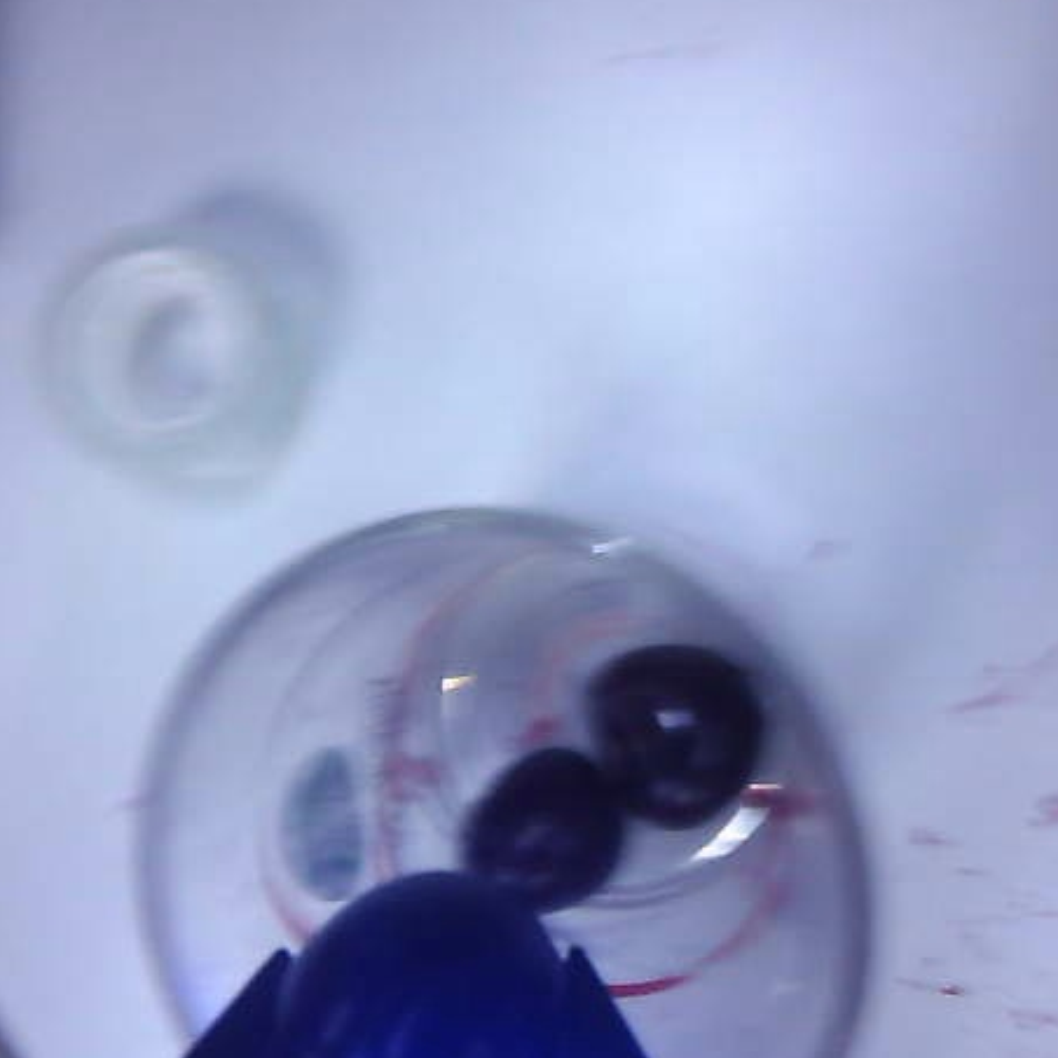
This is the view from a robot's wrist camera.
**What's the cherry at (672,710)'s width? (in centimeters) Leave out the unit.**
3

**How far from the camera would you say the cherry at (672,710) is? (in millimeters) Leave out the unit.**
180

